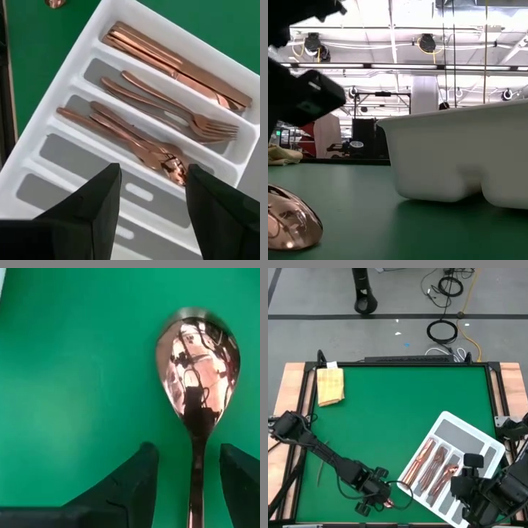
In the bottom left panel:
The spoon at column 196, row 356 within 0.018 m of the fingers' ends?
no

